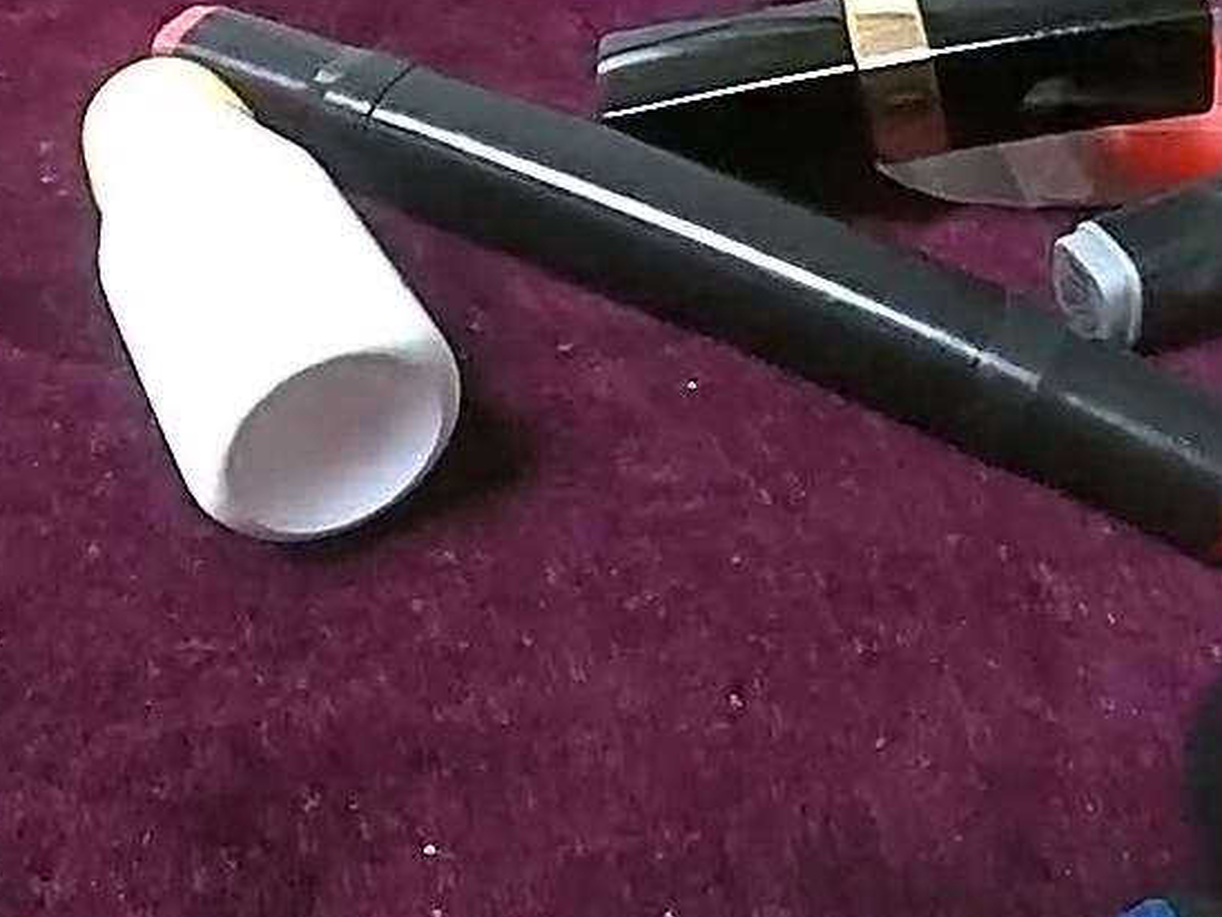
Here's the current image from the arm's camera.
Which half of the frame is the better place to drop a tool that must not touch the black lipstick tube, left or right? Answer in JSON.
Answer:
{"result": "left"}
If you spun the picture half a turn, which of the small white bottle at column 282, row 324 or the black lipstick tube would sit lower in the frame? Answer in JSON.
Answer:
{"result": "the black lipstick tube"}
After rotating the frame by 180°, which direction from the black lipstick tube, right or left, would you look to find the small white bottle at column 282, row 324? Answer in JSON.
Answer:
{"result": "right"}
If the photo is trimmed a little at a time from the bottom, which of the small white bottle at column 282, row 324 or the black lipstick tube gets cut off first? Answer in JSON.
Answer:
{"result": "the small white bottle"}
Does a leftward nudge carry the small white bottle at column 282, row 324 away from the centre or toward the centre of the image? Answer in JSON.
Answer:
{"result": "away from the centre"}
